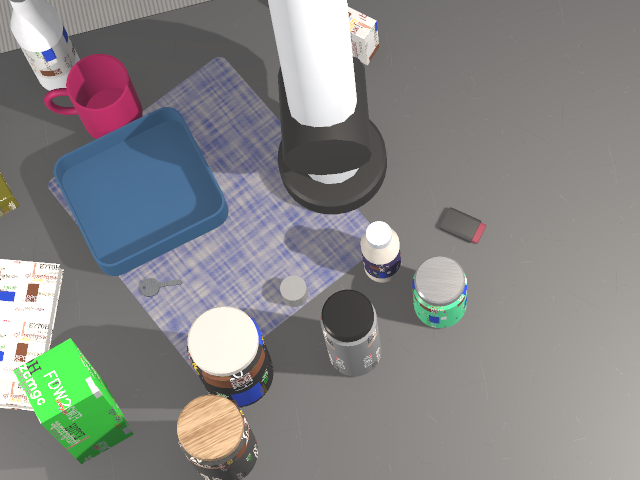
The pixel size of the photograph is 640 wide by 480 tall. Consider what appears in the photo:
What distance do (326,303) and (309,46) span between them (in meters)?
0.317

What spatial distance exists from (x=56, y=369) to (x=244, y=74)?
521 mm

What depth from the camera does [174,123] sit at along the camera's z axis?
6.817 feet

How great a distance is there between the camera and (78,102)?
81.03 inches

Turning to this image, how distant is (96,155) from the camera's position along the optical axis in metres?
2.071

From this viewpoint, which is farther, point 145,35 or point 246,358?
point 145,35

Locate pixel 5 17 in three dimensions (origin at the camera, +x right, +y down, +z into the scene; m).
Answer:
(-0.624, -0.441, 3.231)

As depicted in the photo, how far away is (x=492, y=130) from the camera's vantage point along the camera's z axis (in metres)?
2.044

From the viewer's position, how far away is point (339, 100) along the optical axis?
1.789 metres

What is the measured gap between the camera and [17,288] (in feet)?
6.551

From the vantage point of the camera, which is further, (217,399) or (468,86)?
(468,86)

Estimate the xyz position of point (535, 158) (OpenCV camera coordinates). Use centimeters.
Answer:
(26.8, -10.1, 202.7)

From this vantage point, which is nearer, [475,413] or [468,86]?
[475,413]

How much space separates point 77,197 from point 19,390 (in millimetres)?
261

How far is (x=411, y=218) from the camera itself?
79.21 inches

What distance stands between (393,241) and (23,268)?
1.519ft

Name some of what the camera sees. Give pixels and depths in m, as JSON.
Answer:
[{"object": "jar", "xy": [439, 292], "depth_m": 1.875}, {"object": "box", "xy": [73, 401], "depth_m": 1.750}]

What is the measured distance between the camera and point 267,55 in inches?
82.85
